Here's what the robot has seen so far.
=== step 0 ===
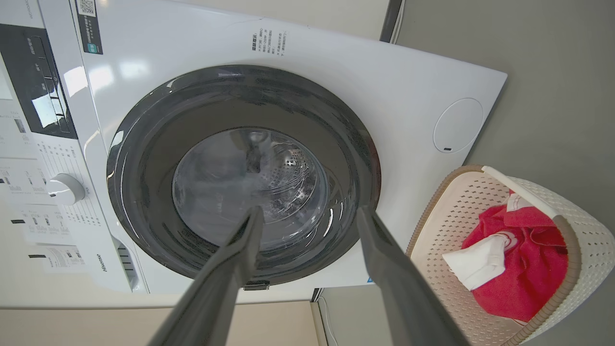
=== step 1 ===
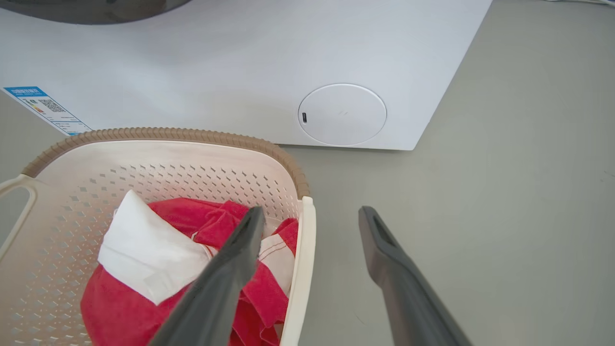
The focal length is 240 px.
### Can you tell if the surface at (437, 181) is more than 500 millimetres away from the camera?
nope

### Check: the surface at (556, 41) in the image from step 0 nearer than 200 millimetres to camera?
nope

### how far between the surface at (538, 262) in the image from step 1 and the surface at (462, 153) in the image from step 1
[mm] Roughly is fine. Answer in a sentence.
That's roughly 180 millimetres.

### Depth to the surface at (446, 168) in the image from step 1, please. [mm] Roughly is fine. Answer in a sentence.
That's 367 millimetres.

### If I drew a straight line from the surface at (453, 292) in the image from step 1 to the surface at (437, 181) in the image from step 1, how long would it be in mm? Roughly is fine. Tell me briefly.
Roughly 159 millimetres.

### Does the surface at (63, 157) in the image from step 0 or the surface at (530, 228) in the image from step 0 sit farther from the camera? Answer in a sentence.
I'd go with the surface at (63, 157) in the image from step 0.

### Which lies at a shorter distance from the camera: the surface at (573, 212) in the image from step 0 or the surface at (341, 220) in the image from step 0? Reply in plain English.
The surface at (573, 212) in the image from step 0, by the look of it.

